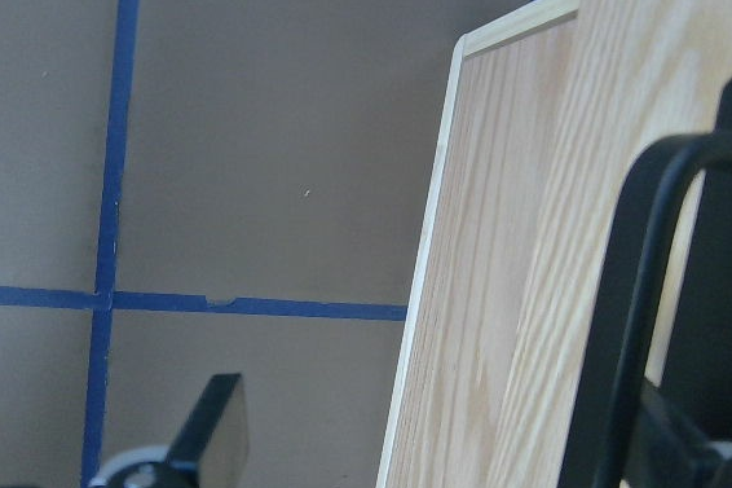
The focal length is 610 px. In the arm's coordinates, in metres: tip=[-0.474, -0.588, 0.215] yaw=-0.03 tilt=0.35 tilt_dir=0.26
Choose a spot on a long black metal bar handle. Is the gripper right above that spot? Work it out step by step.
Long black metal bar handle: at (660, 177)
Where the gripper would land: (292, 272)
Offset right in the picture ≈ 0.036 m
Offset up in the picture ≈ 0.055 m
Picture right, in the arm's axes = (cos(yaw), sin(yaw)) = (cos(-0.03), sin(-0.03)) = (1.000, -0.030)
Picture up, in the arm's axes = (-sin(yaw), cos(yaw)) = (0.030, 1.000)
Move = offset right × picture right + offset up × picture up = 0.036 × (1.000, -0.030) + 0.055 × (0.030, 1.000) = (0.038, 0.054) m
Goal = tip + move = (-0.474, -0.588) + (0.038, 0.054) = (-0.436, -0.534) m
Length of the move = √(0.038² + 0.054²) = 0.066 m
Lined up (within 0.02 m)? 0.066 ≥ 0.02, so no
